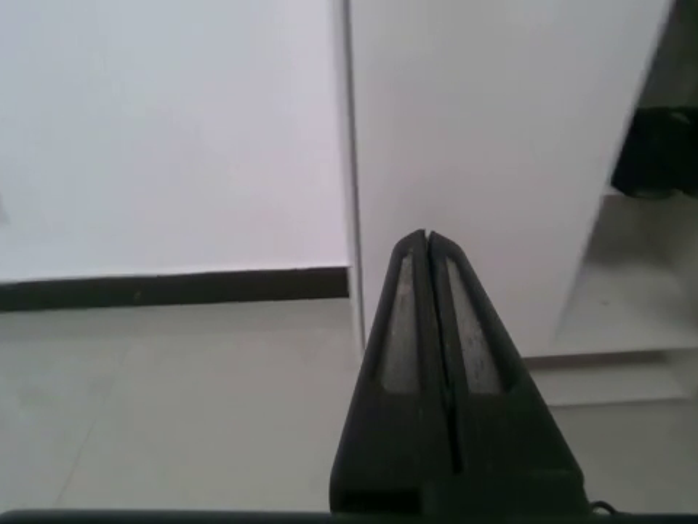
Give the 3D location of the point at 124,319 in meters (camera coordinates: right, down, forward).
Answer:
(-0.351, 0.090, 0.763)

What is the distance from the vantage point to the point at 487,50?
1.062 ft

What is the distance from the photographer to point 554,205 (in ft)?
1.342

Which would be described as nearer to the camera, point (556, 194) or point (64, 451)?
point (556, 194)

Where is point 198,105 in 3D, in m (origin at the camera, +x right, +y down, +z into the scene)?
(-0.183, -0.191, 0.594)

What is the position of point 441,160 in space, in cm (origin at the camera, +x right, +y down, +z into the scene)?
(7.4, -8.1, 37.7)

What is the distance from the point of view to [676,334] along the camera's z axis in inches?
22.20

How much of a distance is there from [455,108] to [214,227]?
445mm

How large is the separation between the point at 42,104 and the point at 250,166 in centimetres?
24.9

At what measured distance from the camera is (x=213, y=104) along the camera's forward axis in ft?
1.942

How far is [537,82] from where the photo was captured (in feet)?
1.108

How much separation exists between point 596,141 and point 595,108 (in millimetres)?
30

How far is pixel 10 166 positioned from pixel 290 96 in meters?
0.375

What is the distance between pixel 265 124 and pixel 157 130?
0.441 ft

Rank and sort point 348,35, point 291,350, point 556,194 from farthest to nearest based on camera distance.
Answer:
1. point 291,350
2. point 556,194
3. point 348,35

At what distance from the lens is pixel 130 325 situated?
75.6cm

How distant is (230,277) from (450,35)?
52.1 centimetres

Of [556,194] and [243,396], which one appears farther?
[243,396]

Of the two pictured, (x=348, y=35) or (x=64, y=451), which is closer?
(x=348, y=35)

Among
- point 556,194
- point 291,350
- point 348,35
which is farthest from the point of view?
point 291,350

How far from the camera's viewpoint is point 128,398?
0.673 metres

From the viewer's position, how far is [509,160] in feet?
1.243

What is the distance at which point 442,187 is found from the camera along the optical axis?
0.393 meters
